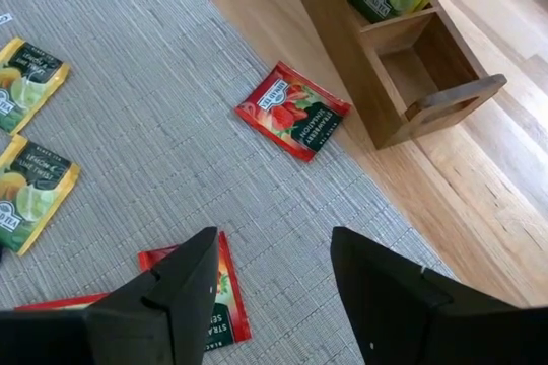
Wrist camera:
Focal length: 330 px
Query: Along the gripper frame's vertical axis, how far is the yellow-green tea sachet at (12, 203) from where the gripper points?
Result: 4.5 centimeters down.
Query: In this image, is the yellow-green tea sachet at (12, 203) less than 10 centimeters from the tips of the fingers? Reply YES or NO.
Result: NO.
